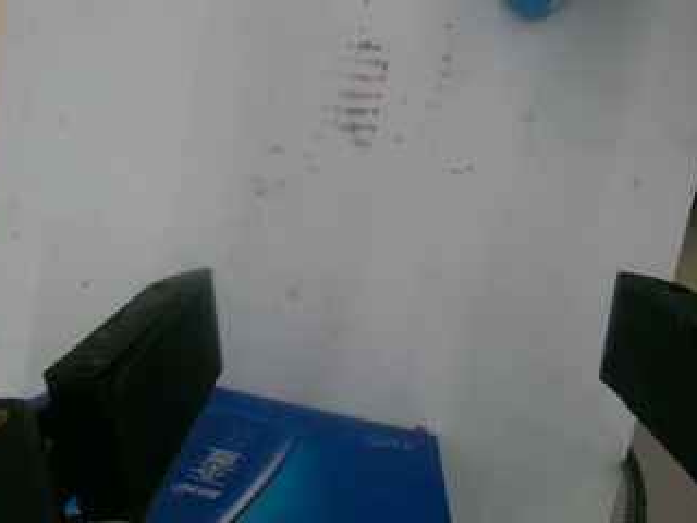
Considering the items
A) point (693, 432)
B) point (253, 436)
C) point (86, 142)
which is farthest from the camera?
point (86, 142)

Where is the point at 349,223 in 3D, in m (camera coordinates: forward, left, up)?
(0.330, -0.001, 0.027)

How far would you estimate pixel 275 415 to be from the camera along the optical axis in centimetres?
32.3

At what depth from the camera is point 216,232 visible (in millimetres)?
339

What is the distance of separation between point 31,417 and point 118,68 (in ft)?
1.110

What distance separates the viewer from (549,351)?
1.080 ft

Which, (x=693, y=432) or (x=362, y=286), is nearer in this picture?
(x=693, y=432)

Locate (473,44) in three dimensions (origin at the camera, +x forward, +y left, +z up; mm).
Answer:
(315, -85, 146)

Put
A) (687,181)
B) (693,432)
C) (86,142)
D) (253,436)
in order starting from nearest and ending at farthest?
1. (693,432)
2. (253,436)
3. (687,181)
4. (86,142)

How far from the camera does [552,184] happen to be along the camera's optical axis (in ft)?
1.048

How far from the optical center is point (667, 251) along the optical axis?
12.52 inches

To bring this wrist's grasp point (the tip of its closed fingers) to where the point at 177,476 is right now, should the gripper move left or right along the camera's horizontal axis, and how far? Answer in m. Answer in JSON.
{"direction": "left", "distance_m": 0.098}

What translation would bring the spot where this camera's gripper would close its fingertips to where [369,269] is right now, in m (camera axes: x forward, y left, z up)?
(0.220, -0.001, 0.001)

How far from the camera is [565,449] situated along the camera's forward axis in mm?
334

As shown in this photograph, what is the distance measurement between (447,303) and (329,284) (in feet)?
0.275

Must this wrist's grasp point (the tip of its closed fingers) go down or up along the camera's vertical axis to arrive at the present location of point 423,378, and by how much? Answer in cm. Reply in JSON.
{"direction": "down", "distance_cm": 7.7}

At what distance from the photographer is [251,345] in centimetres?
34.3

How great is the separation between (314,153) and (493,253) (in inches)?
5.60

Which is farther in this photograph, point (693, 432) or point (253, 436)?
point (253, 436)

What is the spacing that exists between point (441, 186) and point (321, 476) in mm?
198

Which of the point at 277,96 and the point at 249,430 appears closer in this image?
the point at 249,430

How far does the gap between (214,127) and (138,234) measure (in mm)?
95

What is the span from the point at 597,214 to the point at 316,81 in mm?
214

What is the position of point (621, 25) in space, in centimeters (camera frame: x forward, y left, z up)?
(30.8, -18.3, 15.8)

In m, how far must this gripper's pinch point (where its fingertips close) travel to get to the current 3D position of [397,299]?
0.222

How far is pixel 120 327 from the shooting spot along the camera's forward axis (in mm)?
75

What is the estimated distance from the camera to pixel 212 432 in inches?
11.17
